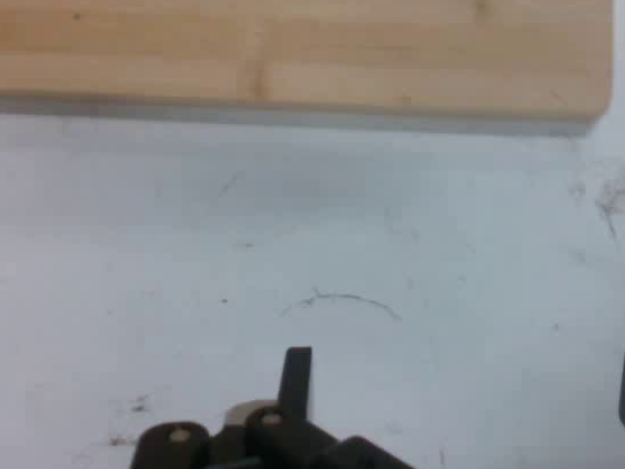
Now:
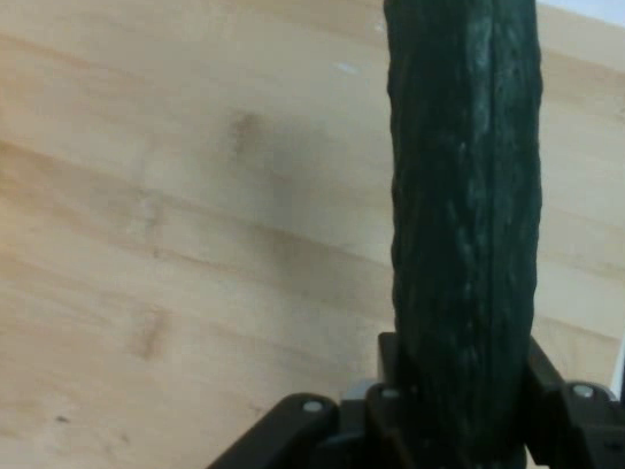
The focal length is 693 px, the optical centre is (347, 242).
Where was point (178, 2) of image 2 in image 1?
out of view
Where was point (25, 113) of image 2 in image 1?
out of view
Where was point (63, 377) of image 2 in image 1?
out of view
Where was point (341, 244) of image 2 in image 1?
out of view
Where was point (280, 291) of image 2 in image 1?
out of view
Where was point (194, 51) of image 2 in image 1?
out of view
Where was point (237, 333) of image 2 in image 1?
out of view
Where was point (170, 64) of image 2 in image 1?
out of view
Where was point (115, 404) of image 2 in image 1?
out of view
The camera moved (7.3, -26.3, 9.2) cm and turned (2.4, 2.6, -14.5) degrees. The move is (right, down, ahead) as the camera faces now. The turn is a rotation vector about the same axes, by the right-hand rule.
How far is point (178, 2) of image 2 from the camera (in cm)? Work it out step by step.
In image 1: out of view, so can't triangulate
Depth ≈ 32.7 cm
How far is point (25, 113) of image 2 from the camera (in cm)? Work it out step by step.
In image 1: out of view, so can't triangulate
Depth ≈ 31.7 cm
